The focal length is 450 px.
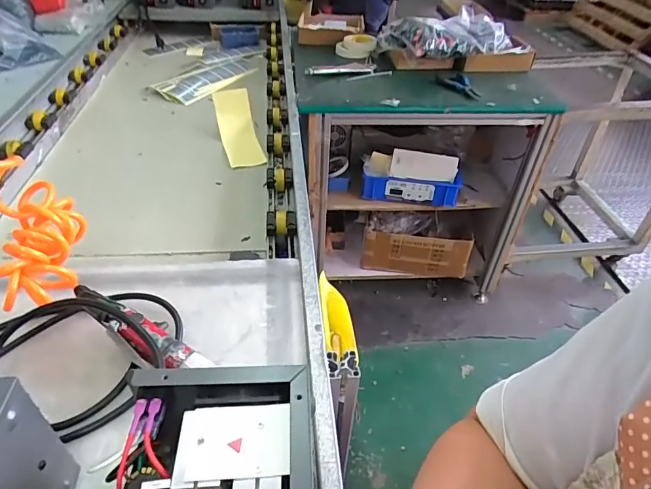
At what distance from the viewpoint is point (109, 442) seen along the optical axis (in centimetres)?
45.1

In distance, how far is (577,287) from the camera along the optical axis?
1.728 meters

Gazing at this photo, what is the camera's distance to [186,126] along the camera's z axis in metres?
1.151

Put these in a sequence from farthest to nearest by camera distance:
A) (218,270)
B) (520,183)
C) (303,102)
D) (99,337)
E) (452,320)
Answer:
(452,320) > (520,183) > (303,102) > (218,270) > (99,337)

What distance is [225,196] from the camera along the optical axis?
3.010ft

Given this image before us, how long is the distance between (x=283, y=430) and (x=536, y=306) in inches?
61.03

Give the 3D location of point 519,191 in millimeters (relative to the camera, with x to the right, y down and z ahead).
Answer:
(590, -162, 1361)

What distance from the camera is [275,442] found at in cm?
31.6

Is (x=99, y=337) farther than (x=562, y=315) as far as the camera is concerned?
No

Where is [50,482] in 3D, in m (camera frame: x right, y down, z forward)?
(-0.236, 0.204, 0.385)

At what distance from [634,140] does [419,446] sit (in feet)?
6.004

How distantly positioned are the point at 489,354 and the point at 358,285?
48.3 centimetres

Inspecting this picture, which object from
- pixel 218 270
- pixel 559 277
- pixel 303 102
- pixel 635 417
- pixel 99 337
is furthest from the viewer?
pixel 559 277

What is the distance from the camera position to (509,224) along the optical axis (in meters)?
1.446

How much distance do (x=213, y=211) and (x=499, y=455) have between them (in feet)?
2.275

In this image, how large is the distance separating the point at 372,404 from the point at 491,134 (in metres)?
0.919

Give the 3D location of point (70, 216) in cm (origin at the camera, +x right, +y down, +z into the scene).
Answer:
(-30.0, -3.3, 52.8)

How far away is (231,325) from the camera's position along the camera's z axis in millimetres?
580

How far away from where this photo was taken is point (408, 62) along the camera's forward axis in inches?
51.19

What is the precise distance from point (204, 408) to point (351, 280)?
124.9cm

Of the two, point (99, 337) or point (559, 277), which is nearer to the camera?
point (99, 337)

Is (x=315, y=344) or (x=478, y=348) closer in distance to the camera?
(x=315, y=344)

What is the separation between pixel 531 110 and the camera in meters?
1.200
